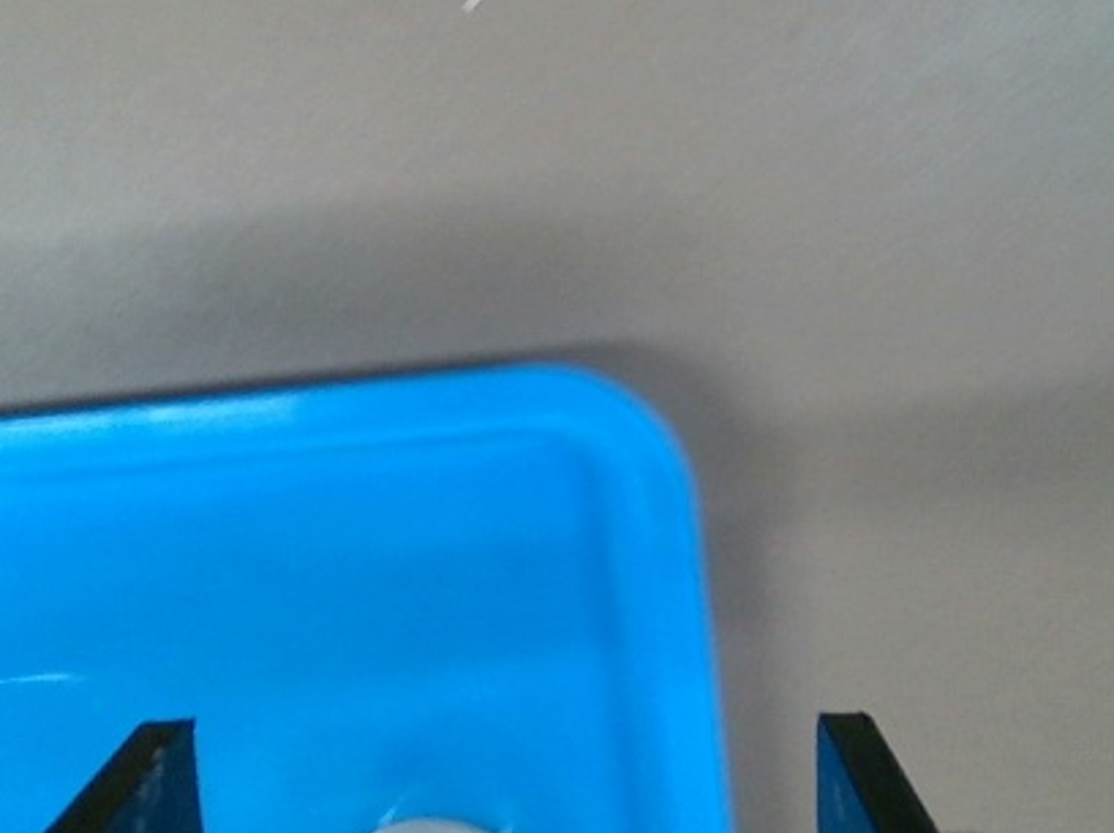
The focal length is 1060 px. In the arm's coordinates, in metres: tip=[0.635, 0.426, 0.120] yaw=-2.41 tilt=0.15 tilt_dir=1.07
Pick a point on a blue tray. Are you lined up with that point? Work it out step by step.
Blue tray: at (415, 594)
Spot straight below the gripper: (594, 503)
Gap right in the image: about -0.050 m
Gap up in the image: about -0.029 m
Image right, in the arm's axes = (cos(yaw), sin(yaw)) = (cos(-2.41), sin(-2.41)) = (-0.744, -0.668)
Image up, in the arm's axes = (-sin(yaw), cos(yaw)) = (0.668, -0.744)
Move = gap right * image right + gap up * image up = -0.050 * (-0.744, -0.668) + (-0.029) * (0.668, -0.744) = (0.018, 0.055) m
Target = tip + move = (0.635, 0.426) + (0.018, 0.055) = (0.653, 0.481) m
Length of the move = sqrt(0.018^2 + 0.055^2) = 0.058 m
Lined up (within 0.02 m)? 0.058 >= 0.02, so no
